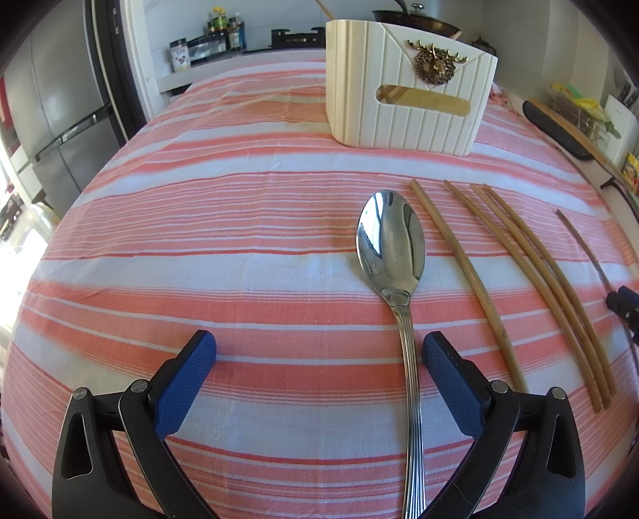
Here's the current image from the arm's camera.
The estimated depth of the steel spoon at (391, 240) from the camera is 125 mm.
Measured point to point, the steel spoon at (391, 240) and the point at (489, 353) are 83 mm apart.
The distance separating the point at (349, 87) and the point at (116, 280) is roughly 234 mm.
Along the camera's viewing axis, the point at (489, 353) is 101 mm out.
